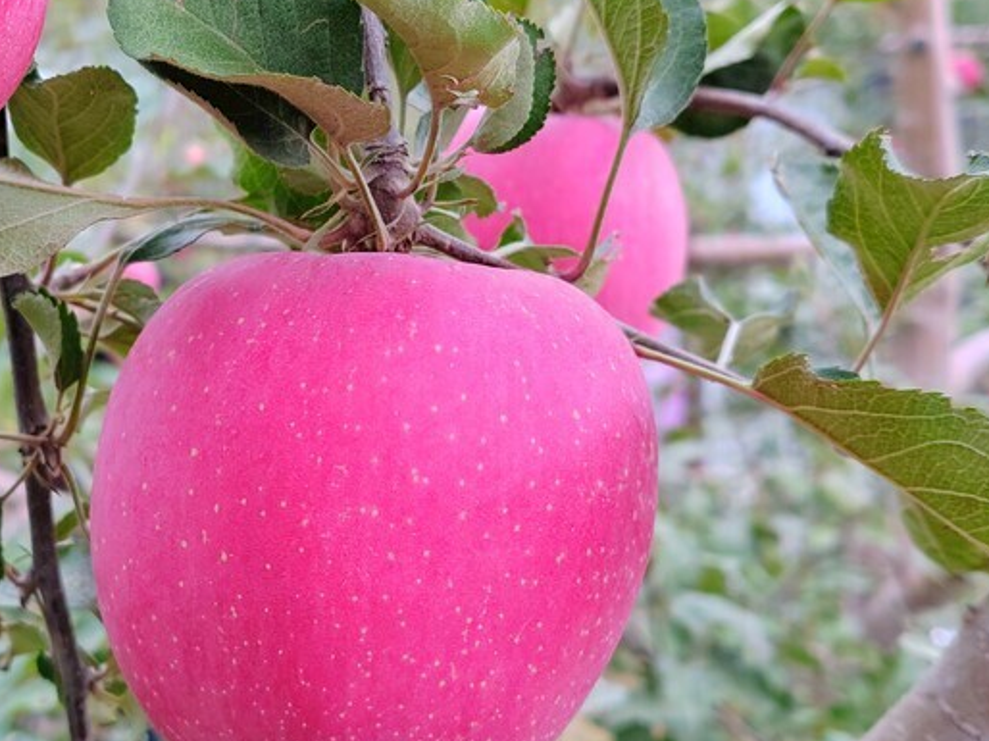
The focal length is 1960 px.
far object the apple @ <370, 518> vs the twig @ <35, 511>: the twig
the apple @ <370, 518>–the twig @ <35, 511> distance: 9 cm
